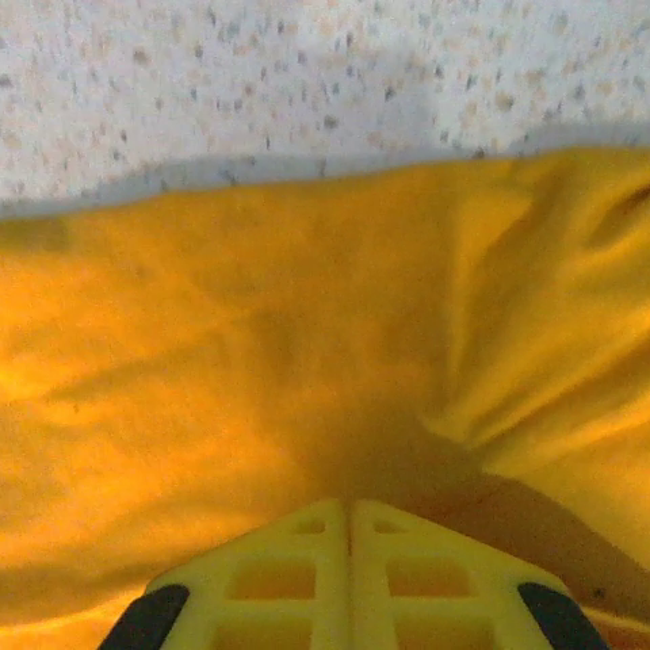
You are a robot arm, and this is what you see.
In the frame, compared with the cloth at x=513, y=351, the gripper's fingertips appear lower.
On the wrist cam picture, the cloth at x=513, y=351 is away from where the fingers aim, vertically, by 1.5 centimetres up.
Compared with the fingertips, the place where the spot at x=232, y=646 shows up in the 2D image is lower.
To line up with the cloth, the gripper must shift right.
